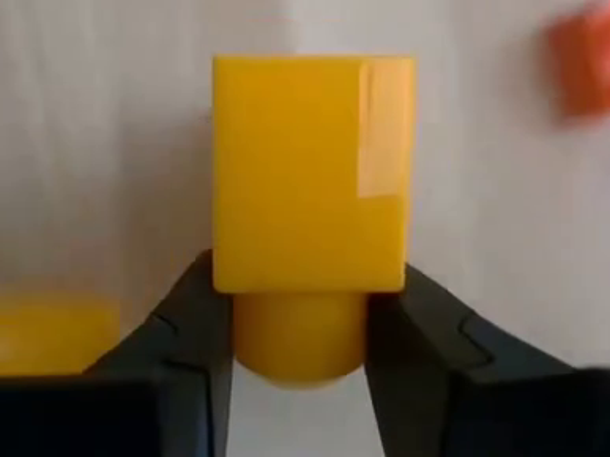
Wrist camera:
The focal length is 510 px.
the small yellow block seen at (314, 114) span across:
3 cm
estimated depth of the small yellow block seen at (314, 114):
8 cm
